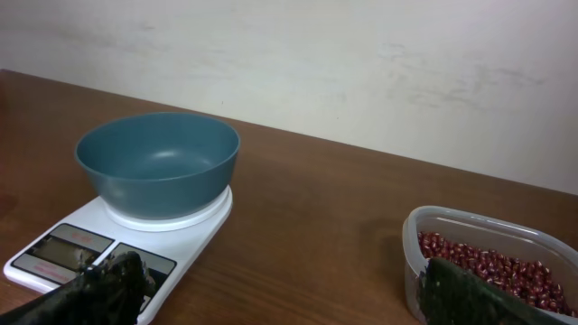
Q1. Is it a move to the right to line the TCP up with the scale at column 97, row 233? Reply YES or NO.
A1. NO

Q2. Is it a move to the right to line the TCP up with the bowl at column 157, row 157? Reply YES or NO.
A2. NO

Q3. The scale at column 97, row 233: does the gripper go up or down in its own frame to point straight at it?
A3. down

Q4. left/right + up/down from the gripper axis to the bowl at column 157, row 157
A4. 17.6 centimetres left, 8.7 centimetres down

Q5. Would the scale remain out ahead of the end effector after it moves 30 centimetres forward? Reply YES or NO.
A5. NO

